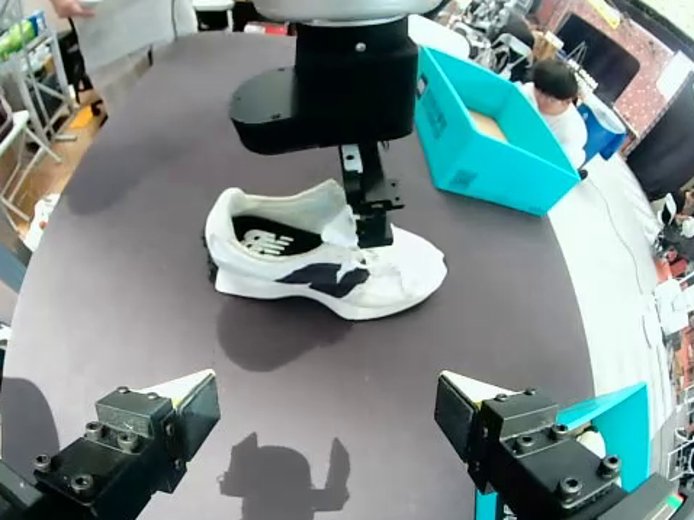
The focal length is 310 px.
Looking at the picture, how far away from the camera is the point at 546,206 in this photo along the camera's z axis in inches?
22.00

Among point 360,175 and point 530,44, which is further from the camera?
point 530,44

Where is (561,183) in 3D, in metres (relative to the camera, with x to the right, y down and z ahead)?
(0.434, -0.154, 0.493)

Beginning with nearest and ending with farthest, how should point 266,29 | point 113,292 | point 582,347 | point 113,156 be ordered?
point 113,292 < point 113,156 < point 582,347 < point 266,29

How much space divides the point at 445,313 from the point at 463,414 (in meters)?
0.338

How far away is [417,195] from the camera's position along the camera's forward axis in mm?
502

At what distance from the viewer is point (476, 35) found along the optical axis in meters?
3.475

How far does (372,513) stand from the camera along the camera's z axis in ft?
0.837

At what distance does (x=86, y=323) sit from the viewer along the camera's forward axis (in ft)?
0.866

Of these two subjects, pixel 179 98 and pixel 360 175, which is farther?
pixel 179 98

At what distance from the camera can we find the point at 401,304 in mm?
360

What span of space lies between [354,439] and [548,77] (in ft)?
4.510

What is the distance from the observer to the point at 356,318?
0.358 m

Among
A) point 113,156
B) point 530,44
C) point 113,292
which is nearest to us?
point 113,292

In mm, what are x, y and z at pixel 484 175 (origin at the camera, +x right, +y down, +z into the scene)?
(242, -149, 486)

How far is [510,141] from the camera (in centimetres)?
69.5

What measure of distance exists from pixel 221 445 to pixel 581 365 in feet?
1.993

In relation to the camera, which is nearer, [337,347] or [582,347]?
[337,347]

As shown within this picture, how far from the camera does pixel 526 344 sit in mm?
418

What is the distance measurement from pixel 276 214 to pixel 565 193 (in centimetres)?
58.2

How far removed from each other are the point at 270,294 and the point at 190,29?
0.922 metres

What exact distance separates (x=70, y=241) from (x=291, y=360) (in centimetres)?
35.7

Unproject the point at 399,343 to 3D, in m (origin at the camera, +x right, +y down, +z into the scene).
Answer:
(0.067, 0.103, 0.366)
